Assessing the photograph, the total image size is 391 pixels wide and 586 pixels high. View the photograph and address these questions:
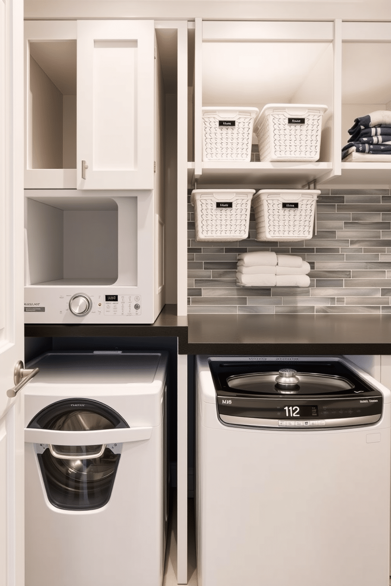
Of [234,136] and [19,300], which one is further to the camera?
[234,136]

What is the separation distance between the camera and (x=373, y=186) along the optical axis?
2.24 metres

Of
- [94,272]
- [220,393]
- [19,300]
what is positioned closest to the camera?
[19,300]

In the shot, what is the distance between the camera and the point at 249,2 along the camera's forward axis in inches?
67.1

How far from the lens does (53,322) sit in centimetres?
161

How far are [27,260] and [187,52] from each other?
104cm

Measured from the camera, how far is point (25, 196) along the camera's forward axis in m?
1.65

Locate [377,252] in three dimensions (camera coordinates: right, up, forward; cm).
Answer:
(97, 21, 230)

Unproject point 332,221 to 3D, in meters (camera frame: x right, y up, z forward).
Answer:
(0.72, 0.38, 2.29)

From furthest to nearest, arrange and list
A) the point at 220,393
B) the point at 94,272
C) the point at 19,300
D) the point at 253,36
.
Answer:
the point at 94,272 → the point at 253,36 → the point at 220,393 → the point at 19,300

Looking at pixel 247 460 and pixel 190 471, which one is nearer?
pixel 247 460

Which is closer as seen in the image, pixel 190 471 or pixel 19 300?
pixel 19 300

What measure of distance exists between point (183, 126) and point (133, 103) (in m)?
0.23

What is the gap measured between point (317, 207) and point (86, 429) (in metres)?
1.57

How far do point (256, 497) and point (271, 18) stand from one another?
1762 mm

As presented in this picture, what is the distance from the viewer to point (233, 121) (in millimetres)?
1755

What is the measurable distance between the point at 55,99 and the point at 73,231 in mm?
636

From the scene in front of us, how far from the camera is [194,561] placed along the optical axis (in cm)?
176

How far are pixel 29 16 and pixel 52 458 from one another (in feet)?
5.40

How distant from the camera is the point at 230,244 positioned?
2283mm

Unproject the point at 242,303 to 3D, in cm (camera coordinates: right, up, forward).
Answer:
(25, -5, 229)

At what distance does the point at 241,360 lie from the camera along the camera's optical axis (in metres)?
1.75

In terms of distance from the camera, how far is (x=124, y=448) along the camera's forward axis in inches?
56.6
